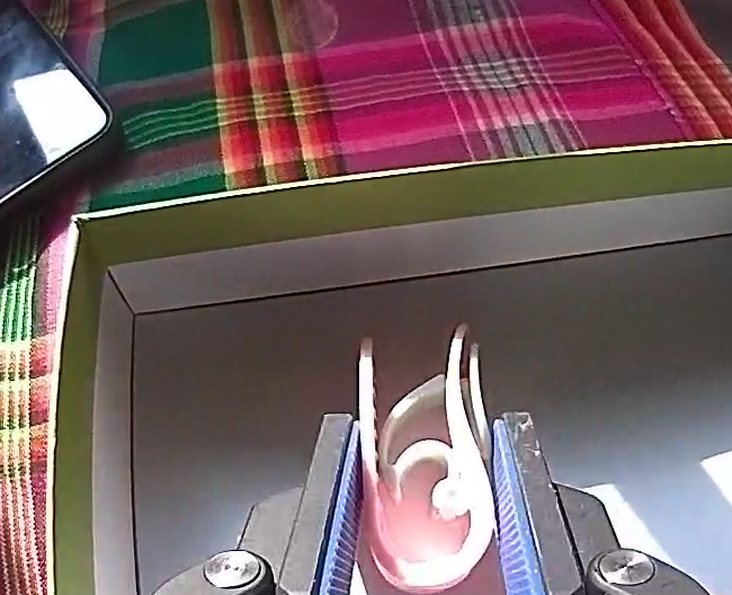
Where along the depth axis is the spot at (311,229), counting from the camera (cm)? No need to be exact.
13 cm
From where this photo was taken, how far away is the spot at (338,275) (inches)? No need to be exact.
6 in
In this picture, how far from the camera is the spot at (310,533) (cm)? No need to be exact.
9 cm
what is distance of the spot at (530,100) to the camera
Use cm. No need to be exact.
18 cm
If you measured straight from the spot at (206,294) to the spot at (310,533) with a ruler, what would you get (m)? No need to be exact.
0.07 m
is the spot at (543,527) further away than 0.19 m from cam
nope
